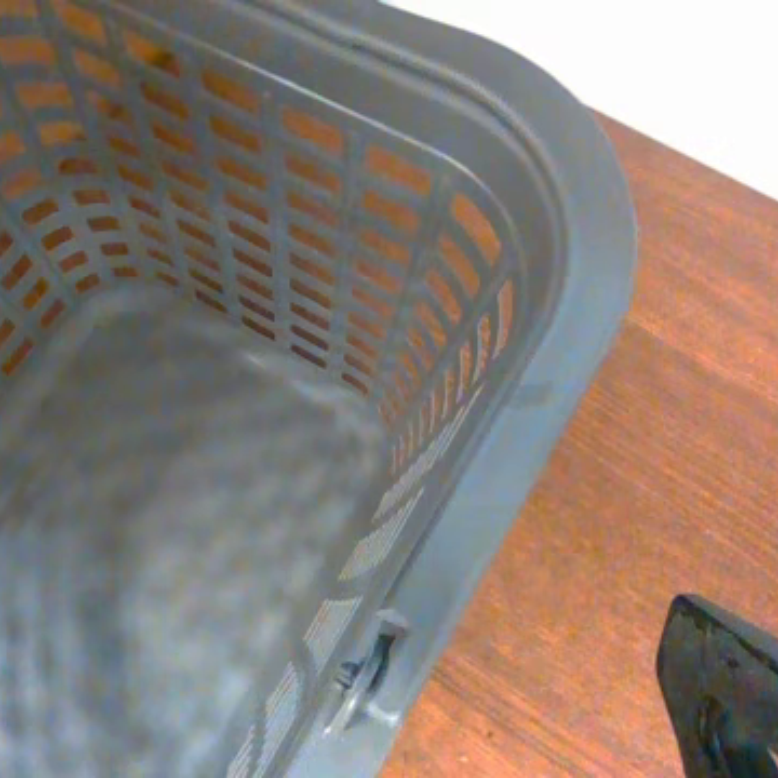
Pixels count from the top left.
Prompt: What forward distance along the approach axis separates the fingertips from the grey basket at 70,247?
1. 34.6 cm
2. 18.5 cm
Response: 1.

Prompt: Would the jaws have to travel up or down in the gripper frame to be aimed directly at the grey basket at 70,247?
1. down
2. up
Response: 1.

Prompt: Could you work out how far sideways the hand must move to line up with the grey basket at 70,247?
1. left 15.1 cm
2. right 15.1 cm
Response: 1.

